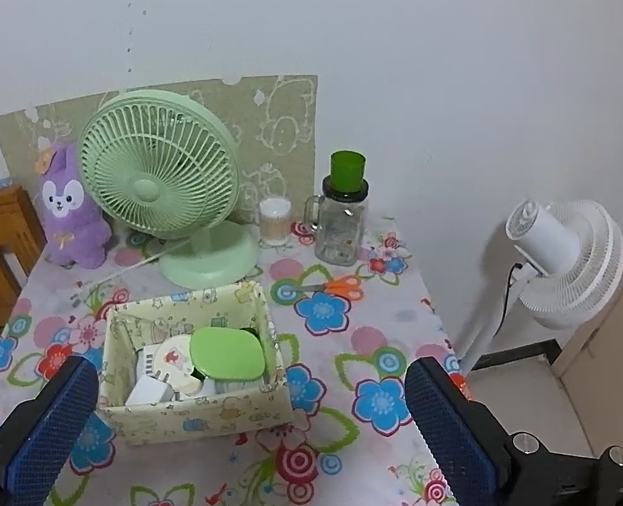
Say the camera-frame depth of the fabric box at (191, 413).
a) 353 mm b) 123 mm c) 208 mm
a

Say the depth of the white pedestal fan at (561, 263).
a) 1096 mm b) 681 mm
b

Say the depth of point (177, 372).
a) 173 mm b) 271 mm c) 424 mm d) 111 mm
c

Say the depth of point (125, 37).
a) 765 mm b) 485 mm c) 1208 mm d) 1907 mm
b

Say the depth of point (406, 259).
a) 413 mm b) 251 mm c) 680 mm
c

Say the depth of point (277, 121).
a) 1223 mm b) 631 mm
b

